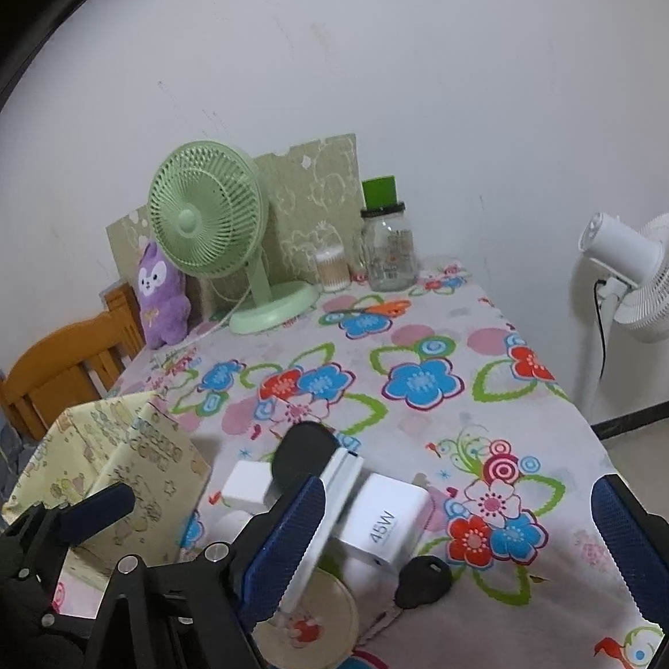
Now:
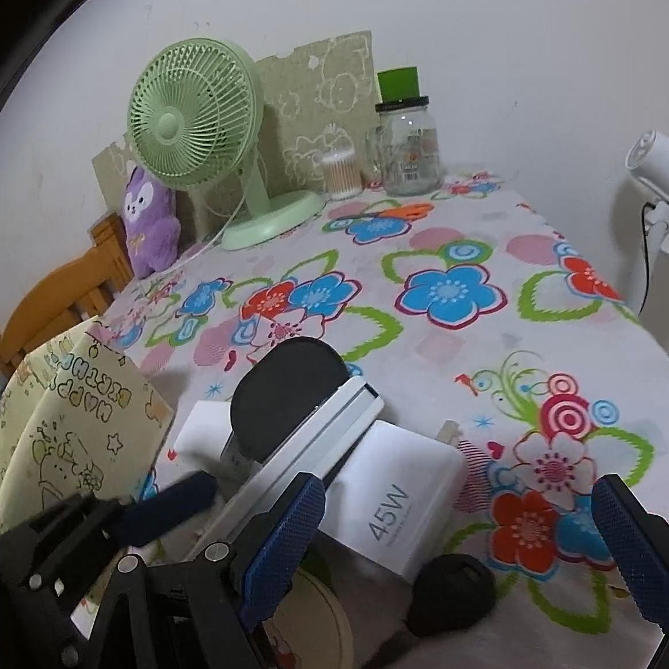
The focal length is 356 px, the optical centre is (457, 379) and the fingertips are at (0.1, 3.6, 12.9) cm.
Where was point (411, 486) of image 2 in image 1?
[396, 511]
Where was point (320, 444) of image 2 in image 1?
[333, 489]
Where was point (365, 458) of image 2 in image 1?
[365, 495]
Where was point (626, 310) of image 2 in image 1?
[556, 387]
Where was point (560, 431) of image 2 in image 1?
[496, 478]
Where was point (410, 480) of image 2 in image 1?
[395, 508]
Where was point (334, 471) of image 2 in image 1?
[345, 505]
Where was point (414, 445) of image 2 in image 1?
[398, 488]
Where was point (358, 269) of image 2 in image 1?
[351, 361]
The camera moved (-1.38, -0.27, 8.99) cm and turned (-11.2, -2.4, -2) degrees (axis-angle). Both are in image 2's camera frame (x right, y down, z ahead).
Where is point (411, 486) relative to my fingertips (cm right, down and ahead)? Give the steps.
In image 1: (396, 511)
Lens distortion: too large to triangulate
Estimated depth ≈ 13.2 cm
Right of the camera ≈ -1.8 cm
Down from the camera ≈ 4.1 cm
From the fingertips = (right, down, depth) - fingertips = (-1.8, 4.1, 13.2) - (0.1, 3.6, 12.9) = (-1.9, 0.5, 0.3) cm
If I closed now, would that point be between the fingertips? yes
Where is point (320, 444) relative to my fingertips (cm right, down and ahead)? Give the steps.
In image 1: (333, 489)
Lens distortion: too large to triangulate
Estimated depth ≈ 13.1 cm
Right of the camera ≈ -5.4 cm
Down from the camera ≈ 2.5 cm
From the fingertips = (right, down, depth) - fingertips = (-5.4, 2.5, 13.1) - (0.1, 3.6, 12.9) = (-5.5, -1.1, 0.2) cm
If I closed now, would that point be between the fingertips? no
